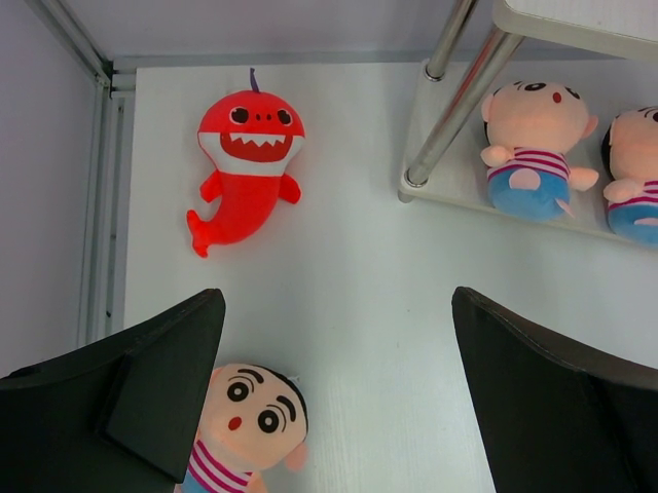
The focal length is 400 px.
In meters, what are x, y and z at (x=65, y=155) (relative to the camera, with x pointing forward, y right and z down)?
(0.531, -0.359, -0.122)

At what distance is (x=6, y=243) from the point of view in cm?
42.2

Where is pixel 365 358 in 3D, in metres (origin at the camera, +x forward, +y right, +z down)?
(0.518, 0.040, 0.144)

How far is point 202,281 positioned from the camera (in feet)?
1.739

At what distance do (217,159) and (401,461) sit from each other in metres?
0.437

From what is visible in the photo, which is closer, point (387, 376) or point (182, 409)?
point (182, 409)

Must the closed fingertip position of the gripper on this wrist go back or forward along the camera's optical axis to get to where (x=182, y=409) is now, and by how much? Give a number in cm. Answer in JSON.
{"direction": "back", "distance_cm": 3.8}

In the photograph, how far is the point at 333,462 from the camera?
1.597ft

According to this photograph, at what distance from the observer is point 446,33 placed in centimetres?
47.4

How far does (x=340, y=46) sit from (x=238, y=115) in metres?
0.241

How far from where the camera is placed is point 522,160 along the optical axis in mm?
441

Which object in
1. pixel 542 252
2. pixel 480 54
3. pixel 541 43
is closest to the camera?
pixel 480 54

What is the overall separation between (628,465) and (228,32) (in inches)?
25.89

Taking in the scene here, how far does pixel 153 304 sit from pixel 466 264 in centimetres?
42.2

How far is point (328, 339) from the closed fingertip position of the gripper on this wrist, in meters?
0.386

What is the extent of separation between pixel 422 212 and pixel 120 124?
1.524ft

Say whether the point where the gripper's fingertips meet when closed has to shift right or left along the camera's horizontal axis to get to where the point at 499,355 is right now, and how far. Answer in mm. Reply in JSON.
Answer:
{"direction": "right", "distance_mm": 43}

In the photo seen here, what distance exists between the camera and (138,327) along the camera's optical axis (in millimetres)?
105

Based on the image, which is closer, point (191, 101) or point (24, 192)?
point (24, 192)

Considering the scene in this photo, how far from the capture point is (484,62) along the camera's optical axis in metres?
0.292

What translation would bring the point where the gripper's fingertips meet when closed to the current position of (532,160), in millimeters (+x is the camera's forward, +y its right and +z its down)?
(289, 217, -114)

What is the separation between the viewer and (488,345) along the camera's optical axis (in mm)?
113

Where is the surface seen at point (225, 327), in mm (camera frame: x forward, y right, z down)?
(518, -140, 103)

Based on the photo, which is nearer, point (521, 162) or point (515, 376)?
point (515, 376)

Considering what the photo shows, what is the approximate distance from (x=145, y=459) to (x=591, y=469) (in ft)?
0.298

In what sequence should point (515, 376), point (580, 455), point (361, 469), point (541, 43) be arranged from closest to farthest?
point (580, 455) < point (515, 376) < point (361, 469) < point (541, 43)

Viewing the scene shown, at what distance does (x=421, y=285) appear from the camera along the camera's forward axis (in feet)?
1.786
